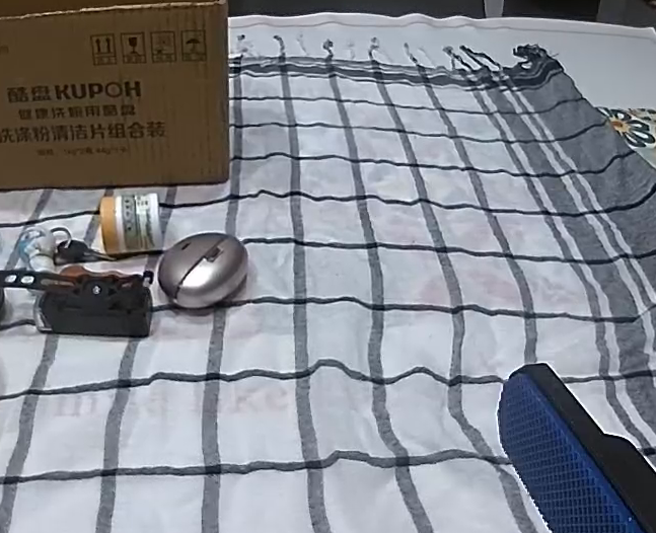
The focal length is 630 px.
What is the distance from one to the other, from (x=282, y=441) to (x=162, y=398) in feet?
0.228

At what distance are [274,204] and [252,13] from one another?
0.482 metres

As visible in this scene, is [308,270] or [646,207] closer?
[308,270]

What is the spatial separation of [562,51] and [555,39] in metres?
0.049

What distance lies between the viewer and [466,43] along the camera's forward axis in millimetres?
778

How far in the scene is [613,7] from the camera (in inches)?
105.39

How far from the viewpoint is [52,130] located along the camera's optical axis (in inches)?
16.72

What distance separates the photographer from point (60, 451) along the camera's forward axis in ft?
0.958

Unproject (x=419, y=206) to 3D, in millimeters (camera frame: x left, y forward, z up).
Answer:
(-71, 479, 45)

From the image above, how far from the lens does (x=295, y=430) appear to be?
319 millimetres

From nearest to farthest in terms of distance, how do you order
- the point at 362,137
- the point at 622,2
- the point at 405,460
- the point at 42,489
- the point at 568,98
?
the point at 42,489, the point at 405,460, the point at 362,137, the point at 568,98, the point at 622,2

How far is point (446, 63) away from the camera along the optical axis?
0.716m

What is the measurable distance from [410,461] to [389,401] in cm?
3.9

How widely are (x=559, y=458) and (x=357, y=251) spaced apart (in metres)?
0.345

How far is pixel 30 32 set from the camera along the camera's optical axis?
371mm

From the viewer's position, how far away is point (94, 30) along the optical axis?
0.379 meters

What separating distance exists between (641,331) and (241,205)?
30.2 cm

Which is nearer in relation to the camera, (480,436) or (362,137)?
(480,436)

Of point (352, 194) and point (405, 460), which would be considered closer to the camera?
point (405, 460)

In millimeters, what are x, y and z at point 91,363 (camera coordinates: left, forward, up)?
(133, 338, -58)

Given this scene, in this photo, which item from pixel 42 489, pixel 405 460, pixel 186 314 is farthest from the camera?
pixel 186 314

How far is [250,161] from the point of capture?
0.513 meters

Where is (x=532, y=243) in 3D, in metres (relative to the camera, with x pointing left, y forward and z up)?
(-0.154, 0.453, 0.014)
